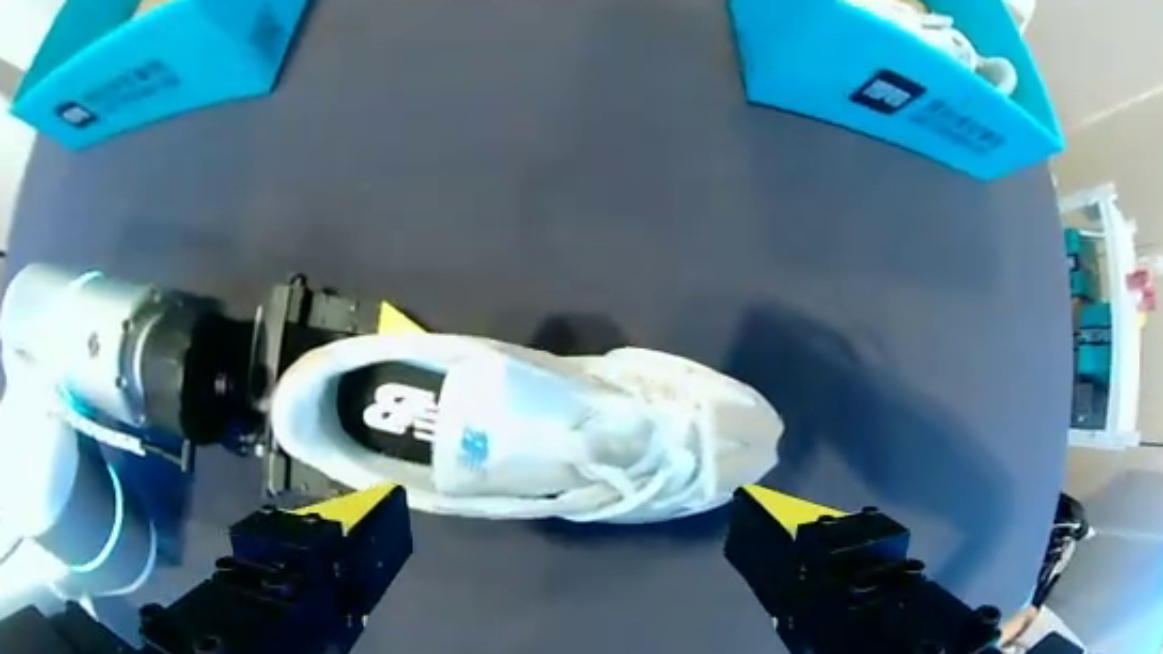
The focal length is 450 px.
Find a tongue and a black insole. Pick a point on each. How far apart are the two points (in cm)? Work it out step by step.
Tongue: at (514, 426), depth ~ 19.9 cm
Black insole: at (385, 400), depth ~ 24.1 cm
Difference in the image plane ~ 8.0 cm
Depth difference = 24.1 - 19.9 = 4.2 cm
Distance = sqrt(difference in the image plane**2 + depth difference**2) = sqrt(8.0**2 + 4.2**2) = 9.0 cm
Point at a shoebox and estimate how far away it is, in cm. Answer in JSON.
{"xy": [824, 58], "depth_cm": 24.5}
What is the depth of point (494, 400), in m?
0.20
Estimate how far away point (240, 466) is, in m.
0.27
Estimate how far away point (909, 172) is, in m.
0.34
